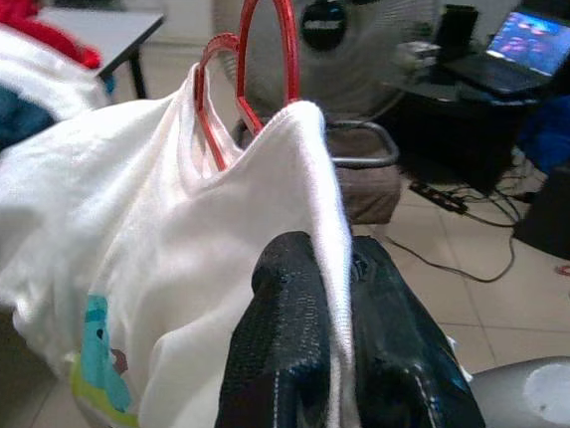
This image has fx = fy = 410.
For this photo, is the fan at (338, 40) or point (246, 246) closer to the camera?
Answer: point (246, 246)
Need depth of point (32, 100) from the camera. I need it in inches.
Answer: 17.8
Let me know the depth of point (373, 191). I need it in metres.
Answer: 0.956
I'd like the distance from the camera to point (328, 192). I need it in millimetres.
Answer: 79
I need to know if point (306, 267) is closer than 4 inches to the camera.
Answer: yep
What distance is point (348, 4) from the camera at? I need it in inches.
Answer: 32.6
